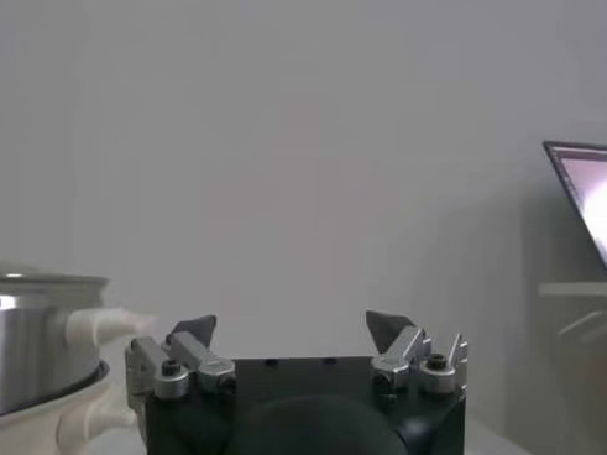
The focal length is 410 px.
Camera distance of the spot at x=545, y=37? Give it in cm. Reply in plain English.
The spot at x=545, y=37 is at a depth of 81.2 centimetres.
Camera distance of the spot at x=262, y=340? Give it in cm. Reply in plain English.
The spot at x=262, y=340 is at a depth of 66.3 centimetres.
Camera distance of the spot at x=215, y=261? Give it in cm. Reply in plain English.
The spot at x=215, y=261 is at a depth of 66.8 centimetres.
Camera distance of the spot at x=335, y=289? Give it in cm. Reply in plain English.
The spot at x=335, y=289 is at a depth of 69.1 centimetres.
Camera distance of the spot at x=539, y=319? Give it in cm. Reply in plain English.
The spot at x=539, y=319 is at a depth of 73.6 centimetres.
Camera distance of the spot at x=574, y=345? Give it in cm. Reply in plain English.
The spot at x=574, y=345 is at a depth of 74.0 centimetres.
